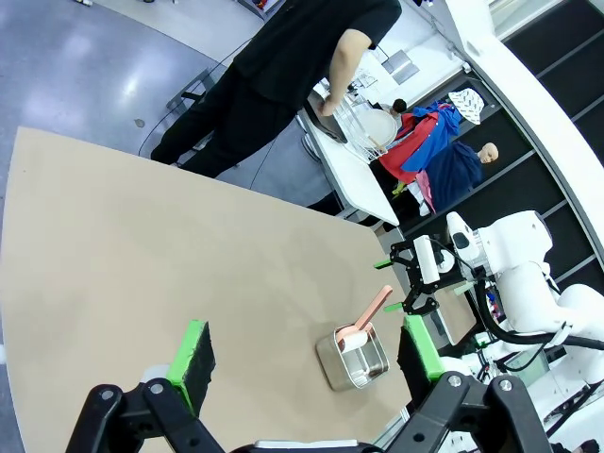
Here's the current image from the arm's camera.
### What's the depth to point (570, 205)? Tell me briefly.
The depth is 329.2 centimeters.

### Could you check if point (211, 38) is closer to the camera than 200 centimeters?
no

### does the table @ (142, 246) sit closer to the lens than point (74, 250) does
no

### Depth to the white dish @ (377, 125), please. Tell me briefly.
The depth is 214.7 centimeters.

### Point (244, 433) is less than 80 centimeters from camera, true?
yes

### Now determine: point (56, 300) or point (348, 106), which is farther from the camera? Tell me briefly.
Farther: point (348, 106)

